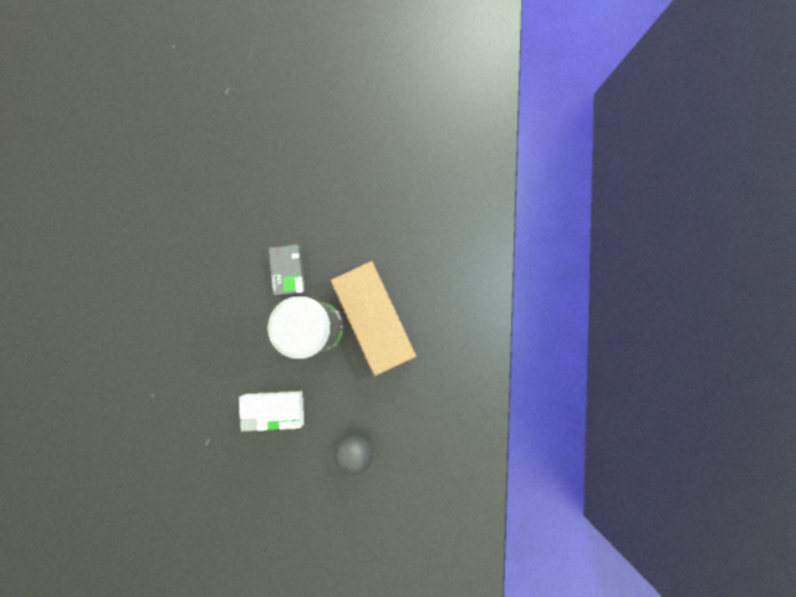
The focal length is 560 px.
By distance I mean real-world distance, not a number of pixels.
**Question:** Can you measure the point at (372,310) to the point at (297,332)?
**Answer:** 5 inches

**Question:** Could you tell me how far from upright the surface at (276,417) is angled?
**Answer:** 90°

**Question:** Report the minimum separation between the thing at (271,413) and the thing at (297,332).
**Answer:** 2 inches

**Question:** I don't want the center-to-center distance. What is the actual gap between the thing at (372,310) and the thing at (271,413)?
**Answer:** 3 inches

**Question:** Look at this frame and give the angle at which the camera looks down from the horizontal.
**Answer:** 87°

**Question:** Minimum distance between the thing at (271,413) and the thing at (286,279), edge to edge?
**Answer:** 4 inches

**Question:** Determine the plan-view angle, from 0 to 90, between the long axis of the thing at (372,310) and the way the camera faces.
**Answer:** 25°

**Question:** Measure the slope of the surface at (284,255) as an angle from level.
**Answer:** 0°

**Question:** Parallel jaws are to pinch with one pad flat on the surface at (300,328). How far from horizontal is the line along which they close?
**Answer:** 90°

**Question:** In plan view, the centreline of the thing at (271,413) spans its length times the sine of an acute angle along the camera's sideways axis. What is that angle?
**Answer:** 87°

